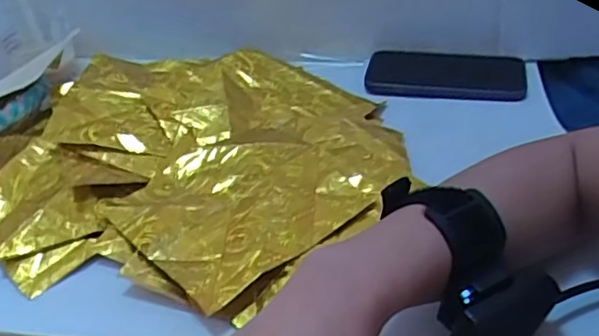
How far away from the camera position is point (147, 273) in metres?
0.403

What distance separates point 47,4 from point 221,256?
50.5cm

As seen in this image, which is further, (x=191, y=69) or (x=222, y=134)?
(x=191, y=69)

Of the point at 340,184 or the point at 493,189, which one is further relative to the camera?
the point at 340,184

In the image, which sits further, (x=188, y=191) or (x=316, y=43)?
(x=316, y=43)

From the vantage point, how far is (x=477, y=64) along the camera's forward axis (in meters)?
0.602

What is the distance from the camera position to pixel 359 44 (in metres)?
0.777

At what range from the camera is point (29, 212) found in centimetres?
45.9

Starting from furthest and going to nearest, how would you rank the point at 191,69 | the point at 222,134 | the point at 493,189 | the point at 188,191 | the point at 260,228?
the point at 191,69
the point at 222,134
the point at 188,191
the point at 260,228
the point at 493,189

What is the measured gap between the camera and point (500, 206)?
1.107 ft

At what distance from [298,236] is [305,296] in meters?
0.133

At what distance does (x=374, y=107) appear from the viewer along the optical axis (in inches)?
21.86

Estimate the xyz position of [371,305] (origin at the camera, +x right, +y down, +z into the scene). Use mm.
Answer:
(31, 59, 269)

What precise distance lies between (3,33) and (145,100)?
0.787 feet

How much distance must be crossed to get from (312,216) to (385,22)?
16.99 inches

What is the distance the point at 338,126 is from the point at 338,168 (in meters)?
0.065

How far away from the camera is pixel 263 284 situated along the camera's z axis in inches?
15.08

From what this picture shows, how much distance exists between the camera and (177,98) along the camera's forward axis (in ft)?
1.770

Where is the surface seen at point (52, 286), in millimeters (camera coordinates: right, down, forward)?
(-168, 80, 423)

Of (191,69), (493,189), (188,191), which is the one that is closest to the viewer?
(493,189)

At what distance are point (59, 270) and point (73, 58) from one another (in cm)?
36.6

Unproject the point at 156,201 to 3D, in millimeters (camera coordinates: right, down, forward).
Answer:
(-103, 25, 449)

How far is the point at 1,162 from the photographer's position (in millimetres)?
495
